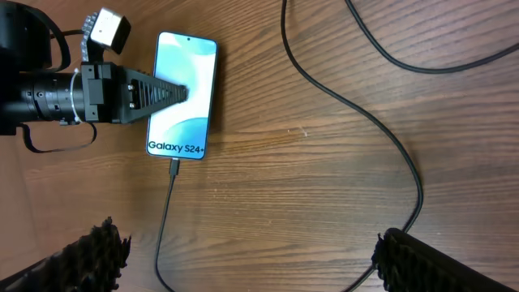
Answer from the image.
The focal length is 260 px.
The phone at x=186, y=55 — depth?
33.8cm.
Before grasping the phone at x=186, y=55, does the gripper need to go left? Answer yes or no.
Yes.
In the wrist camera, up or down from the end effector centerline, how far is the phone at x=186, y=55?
Up: 3.5cm.
